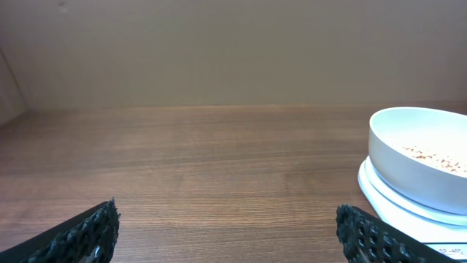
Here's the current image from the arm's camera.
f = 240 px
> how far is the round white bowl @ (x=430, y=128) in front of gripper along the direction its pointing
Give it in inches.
That'd be 9.4 in.
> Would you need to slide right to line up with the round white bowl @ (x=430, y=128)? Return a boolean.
True
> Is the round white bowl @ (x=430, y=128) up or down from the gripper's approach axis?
You'd move down.
